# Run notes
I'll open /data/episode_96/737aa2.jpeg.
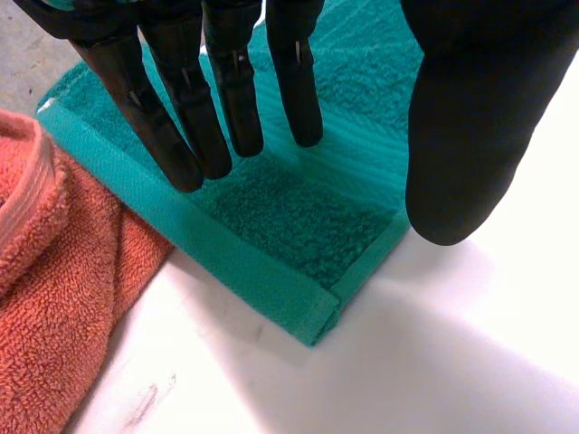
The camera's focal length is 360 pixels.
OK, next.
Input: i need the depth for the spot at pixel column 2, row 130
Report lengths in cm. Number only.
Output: 16.1
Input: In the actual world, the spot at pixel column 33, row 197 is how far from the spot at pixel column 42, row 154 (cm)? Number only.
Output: 1.9
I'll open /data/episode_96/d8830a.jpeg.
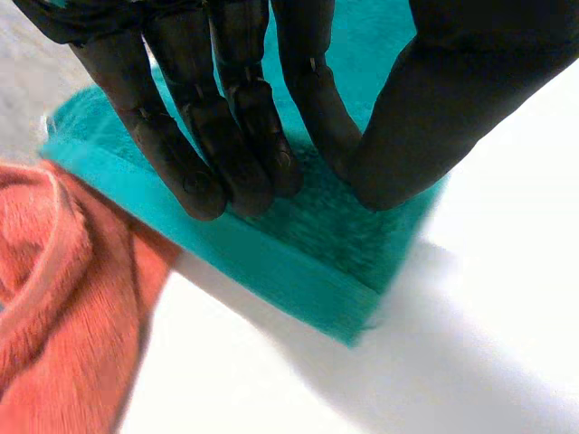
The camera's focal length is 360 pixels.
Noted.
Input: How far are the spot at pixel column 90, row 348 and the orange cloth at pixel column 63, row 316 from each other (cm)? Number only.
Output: 2.0
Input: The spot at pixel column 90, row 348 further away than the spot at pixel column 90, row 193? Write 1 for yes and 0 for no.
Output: 0
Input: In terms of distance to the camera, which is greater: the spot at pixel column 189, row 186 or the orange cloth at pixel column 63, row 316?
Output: orange cloth at pixel column 63, row 316
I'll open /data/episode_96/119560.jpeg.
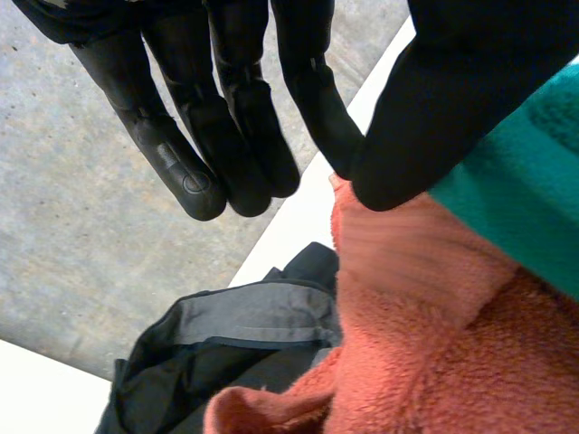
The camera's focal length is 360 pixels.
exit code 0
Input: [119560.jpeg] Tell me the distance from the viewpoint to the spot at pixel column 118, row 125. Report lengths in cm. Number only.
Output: 43.0
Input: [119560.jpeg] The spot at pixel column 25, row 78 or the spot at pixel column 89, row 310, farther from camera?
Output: spot at pixel column 89, row 310
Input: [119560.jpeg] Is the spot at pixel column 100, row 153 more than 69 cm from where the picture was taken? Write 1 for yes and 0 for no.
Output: 0
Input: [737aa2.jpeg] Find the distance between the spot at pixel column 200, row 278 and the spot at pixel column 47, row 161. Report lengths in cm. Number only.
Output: 8.5
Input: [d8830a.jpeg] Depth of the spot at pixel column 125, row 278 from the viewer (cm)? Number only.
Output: 20.1
